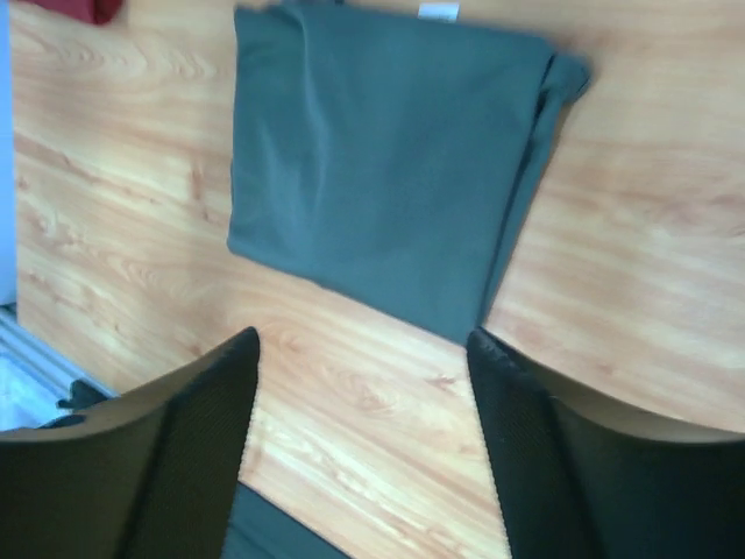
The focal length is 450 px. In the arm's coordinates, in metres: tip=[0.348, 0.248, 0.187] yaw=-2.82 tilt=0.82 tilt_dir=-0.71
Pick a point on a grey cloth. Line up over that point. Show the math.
Grey cloth: at (394, 134)
Going straight down, the gripper lands at: (485, 268)
Gap right in the image ≈ -0.059 m
Gap up in the image ≈ 0.083 m
Image right, in the arm's axes = (cos(yaw), sin(yaw)) = (cos(-2.82), sin(-2.82)) = (-0.949, -0.316)
Image up, in the arm's axes = (-sin(yaw), cos(yaw)) = (0.316, -0.949)
Move = gap right × image right + gap up × image up = -0.059 × (-0.949, -0.316) + 0.083 × (0.316, -0.949) = (0.082, -0.060) m
Goal = tip + move = (0.348, 0.248) + (0.082, -0.060) = (0.430, 0.188) m
Distance to move = √(0.082² + (-0.060)²) = 0.102 m
Lined up to begin with (within 0.02 m)? 0.102 ≥ 0.02, so no
